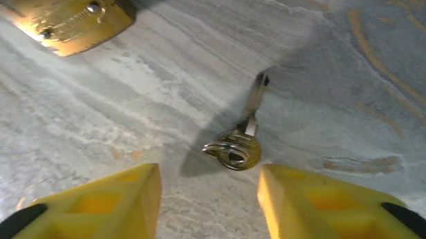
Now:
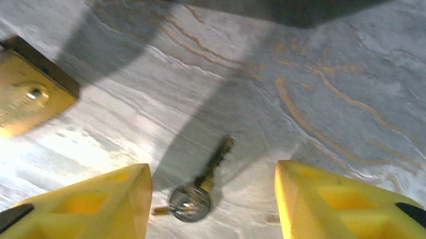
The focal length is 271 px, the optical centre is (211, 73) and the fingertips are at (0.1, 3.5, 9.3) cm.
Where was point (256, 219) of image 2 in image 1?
[311, 164]
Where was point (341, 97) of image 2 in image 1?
out of view
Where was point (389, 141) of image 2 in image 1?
out of view
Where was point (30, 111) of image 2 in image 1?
[89, 26]
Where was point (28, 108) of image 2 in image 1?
[87, 22]
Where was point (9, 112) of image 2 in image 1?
[69, 24]
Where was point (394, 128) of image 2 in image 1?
out of view
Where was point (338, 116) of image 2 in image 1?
[421, 58]
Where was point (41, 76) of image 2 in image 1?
out of view
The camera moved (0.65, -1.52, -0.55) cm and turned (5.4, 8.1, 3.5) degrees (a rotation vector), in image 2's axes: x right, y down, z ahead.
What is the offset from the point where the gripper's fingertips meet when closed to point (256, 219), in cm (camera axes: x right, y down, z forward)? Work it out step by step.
In image 1: (311, 164)
Lens distortion: small
With the camera's turn undone = (311, 164) rotated by (-5.4, -8.1, -3.5) degrees = (278, 184)
Shift in y = 184 - 219 = -35 px
Pixels from centre = 184 - 73 = 111 px
Depth = (focal length * move down - pixels from centre * move ahead) / shift = (271 * (-1.52) - 111 * (-0.55)) / (-35) = (-411.92 - (-61.05)) / (-35) = -350.87 / (-35) = 10.0 cm
Right of the camera = (x - centre x) * depth / focal length = (256 - 211) * 10.0 / 271 = 1.7 cm
Down from the camera = (y - centre y) * depth / focal length = (219 - 73) * 10.0 / 271 = 5.4 cm
Offset = (right, down, depth) - fingertips = (1.7, 5.4, 10.0) - (0.1, 3.5, 9.3) = (1.6, 1.9, 0.7) cm
Between the fingers? no
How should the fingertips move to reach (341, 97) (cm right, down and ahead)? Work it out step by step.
In image 1: out of view, so can't triangulate
Depth by eye: about 9.5 cm
Right of the camera = (x - centre x) * depth / focal length = (341 - 211) * 9.5 / 271 = 4.6 cm
Down from the camera = (y - centre y) * depth / focal length = (97 - 73) * 9.5 / 271 = 0.8 cm
Offset = (right, down, depth) - fingertips = (4.6, 0.8, 9.5) - (0.1, 3.5, 9.3) = (4.5, -2.7, 0.2) cm
Between the fingers? no
